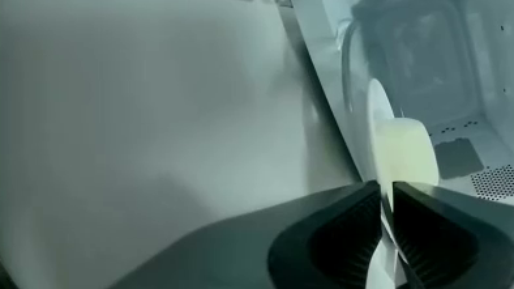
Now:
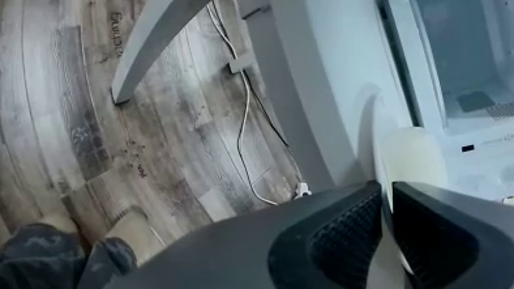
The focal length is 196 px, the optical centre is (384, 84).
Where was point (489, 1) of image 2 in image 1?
[478, 22]
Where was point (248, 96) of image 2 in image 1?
hidden
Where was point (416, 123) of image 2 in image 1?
hidden
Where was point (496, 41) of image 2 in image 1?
[486, 72]
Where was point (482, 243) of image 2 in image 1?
on the gripper
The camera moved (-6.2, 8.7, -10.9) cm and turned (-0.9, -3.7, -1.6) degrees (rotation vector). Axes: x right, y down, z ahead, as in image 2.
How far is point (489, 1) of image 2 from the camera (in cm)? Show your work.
In image 1: (478, 22)
Lens distortion: too large to triangulate
Depth: about 42.3 cm
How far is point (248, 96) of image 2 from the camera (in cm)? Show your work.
In image 1: hidden, so can't triangulate
Depth: about 79.4 cm
